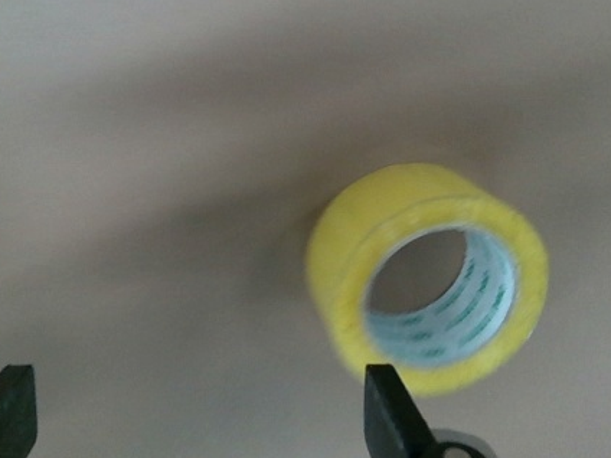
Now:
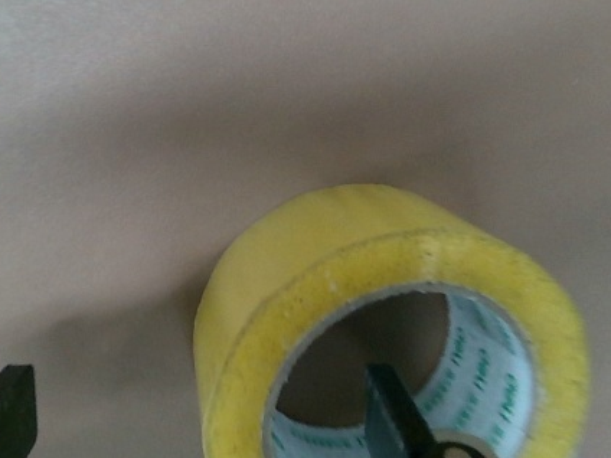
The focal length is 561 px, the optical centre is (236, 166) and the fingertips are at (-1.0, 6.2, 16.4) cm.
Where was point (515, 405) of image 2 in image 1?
[500, 304]
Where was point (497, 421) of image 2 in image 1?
[488, 314]
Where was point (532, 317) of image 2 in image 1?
[519, 251]
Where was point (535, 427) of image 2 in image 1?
[510, 316]
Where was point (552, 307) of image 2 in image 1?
[532, 246]
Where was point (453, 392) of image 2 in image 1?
[462, 298]
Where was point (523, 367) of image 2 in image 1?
[510, 282]
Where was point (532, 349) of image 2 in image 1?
[516, 270]
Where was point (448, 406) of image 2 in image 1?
[460, 305]
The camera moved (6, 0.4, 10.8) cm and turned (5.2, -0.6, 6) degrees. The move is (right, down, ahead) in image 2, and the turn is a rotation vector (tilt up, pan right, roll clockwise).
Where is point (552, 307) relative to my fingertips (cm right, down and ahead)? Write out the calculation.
Match in image 1: (532, 246)
Lens distortion: too large to triangulate
Depth by eye ≈ 14.5 cm
Right of the camera = (x − centre x) × depth ÷ focal length = (552 − 236) × 14.5 ÷ 561 = 8.2 cm
Down from the camera = (y − centre y) × depth ÷ focal length = (307 − 166) × 14.5 ÷ 561 = 3.6 cm
Offset = (right, down, depth) − fingertips = (8.2, 3.6, 14.5) − (-1.0, 6.2, 16.4) = (9.2, -2.6, -1.9) cm
If I closed now, would that point be between the fingertips? no
